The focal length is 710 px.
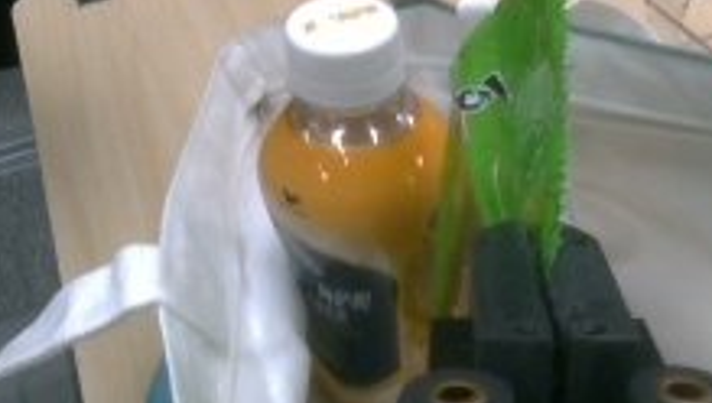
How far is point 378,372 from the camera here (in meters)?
0.252

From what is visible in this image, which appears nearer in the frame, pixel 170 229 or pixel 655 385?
pixel 655 385

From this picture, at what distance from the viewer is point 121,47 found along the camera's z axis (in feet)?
1.589

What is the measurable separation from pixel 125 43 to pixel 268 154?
319 mm

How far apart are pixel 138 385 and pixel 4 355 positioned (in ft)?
0.300

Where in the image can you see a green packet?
(512,108)

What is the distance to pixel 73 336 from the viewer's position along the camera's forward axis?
0.679 ft

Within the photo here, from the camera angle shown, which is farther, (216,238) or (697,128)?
(216,238)

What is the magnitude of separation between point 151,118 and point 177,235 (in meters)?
0.221

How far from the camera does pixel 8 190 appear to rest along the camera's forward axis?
129.5 cm

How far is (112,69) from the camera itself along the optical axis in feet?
1.535

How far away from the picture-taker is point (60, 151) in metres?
0.417

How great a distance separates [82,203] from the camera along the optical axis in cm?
38.6

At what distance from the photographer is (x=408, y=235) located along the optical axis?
8.09 inches

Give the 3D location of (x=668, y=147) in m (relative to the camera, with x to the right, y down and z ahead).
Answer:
(0.112, -0.020, 0.243)

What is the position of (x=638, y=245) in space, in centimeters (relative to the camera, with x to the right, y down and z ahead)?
(12.6, 1.9, 30.0)

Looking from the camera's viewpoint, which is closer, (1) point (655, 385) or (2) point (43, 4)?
(1) point (655, 385)

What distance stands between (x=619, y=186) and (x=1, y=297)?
106.0 cm
